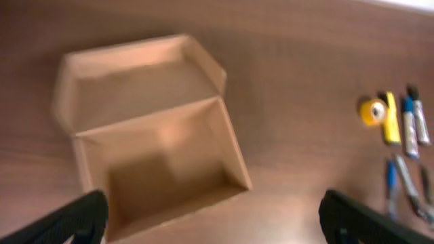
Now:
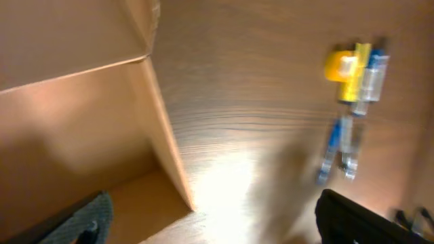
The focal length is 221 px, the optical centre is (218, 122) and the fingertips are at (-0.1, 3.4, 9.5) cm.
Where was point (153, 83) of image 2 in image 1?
[227, 117]
